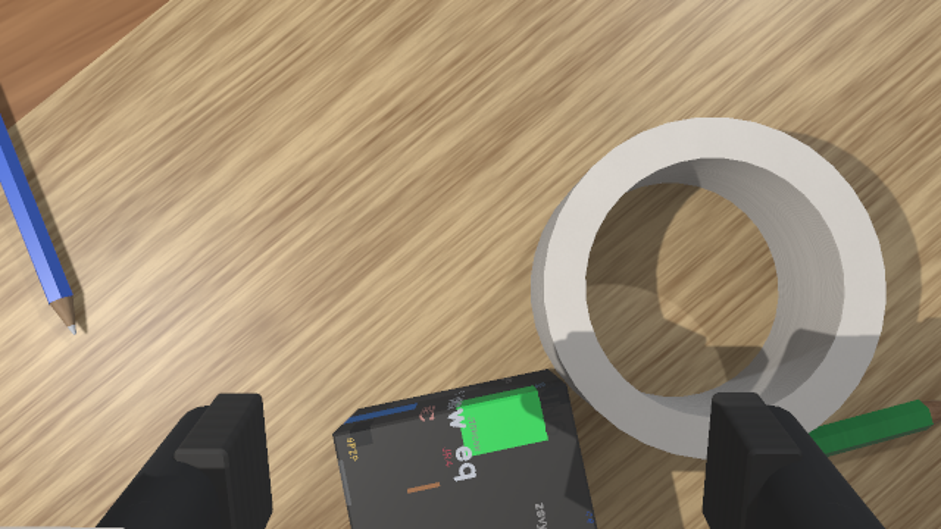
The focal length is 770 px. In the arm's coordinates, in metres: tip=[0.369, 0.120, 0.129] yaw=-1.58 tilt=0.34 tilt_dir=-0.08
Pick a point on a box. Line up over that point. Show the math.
Box: at (468, 459)
Going straight down, the gripper lands at: (476, 371)
Error right in the picture ≈ -0.003 m
Error up in the picture ≈ -0.020 m
Picture right, in the arm's axes = (cos(yaw), sin(yaw)) = (cos(-1.58), sin(-1.58)) = (-0.009, -1.000)
Picture up, in the arm's axes = (-sin(yaw), cos(yaw)) = (1.000, -0.009)
Move = error right · picture right + error up · picture up = -0.003 · (-0.009, -1.000) + (-0.020) · (1.000, -0.009) = (-0.020, 0.003) m
Goal = tip + move = (0.369, 0.120) + (-0.020, 0.003) = (0.349, 0.123) m
Distance to move = √((-0.020)² + 0.003²) = 0.02022 m
Lined up to begin with (within 0.02 m)? 0.02022 ≥ 0.02, so no
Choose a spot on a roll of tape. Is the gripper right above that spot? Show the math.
Roll of tape: at (802, 247)
Going straight down, the gripper lands at: (476, 371)
Error right in the picture ≈ 0.106 m
Error up in the picture ≈ 0.041 m
Picture right, in the arm's axes = (cos(yaw), sin(yaw)) = (cos(-1.58), sin(-1.58)) = (-0.009, -1.000)
Picture up, in the arm's axes = (-sin(yaw), cos(yaw)) = (1.000, -0.009)
Move = error right · picture right + error up · picture up = 0.106 · (-0.009, -1.000) + 0.041 · (1.000, -0.009) = (0.040, -0.106) m
Goal = tip + move = (0.369, 0.120) + (0.040, -0.106) = (0.409, 0.014) m
Distance to move = √(0.040² + (-0.106)²) = 0.113 m
Lined up (within 0.02 m)? 0.113 ≥ 0.02, so no
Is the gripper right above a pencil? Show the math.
Pencil: at (877, 426)
Going straight down, the gripper lands at: (476, 371)
Error right in the picture ≈ 0.136 m
Error up in the picture ≈ -0.019 m
Picture right, in the arm's axes = (cos(yaw), sin(yaw)) = (cos(-1.58), sin(-1.58)) = (-0.009, -1.000)
Picture up, in the arm's axes = (-sin(yaw), cos(yaw)) = (1.000, -0.009)
Move = error right · picture right + error up · picture up = 0.136 · (-0.009, -1.000) + (-0.019) · (1.000, -0.009) = (-0.020, -0.136) m
Goal = tip + move = (0.369, 0.120) + (-0.020, -0.136) = (0.349, -0.016) m
Distance to move = √((-0.020)² + (-0.136)²) = 0.137 m
Lined up (within 0.02 m)? 0.137 ≥ 0.02, so no
